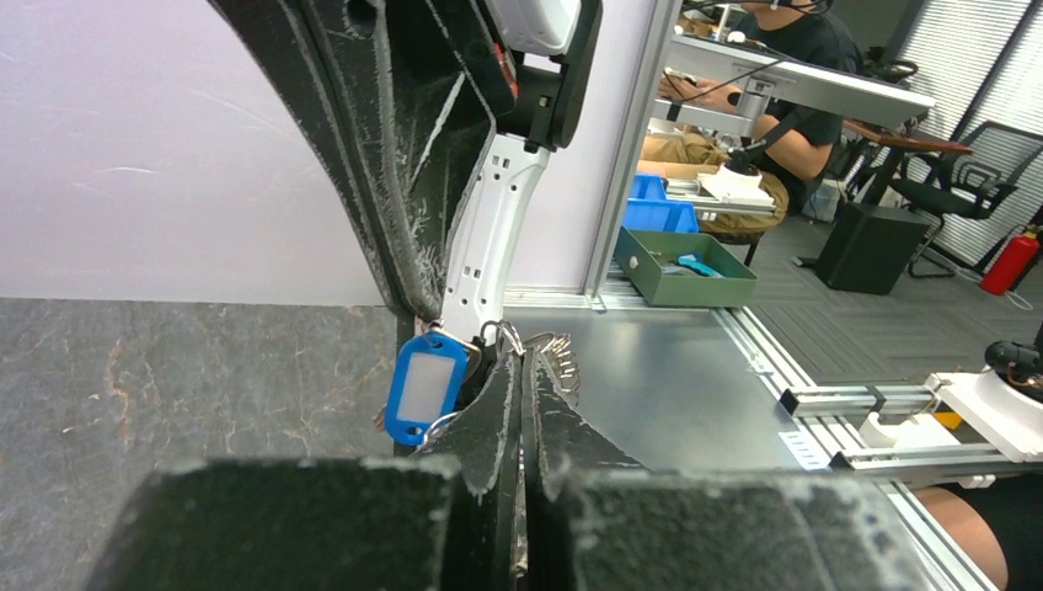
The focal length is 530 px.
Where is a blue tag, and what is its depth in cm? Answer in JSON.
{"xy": [432, 356], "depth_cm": 16.7}
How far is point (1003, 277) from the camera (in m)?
3.272
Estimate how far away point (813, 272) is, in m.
3.104
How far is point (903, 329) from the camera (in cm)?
268.4
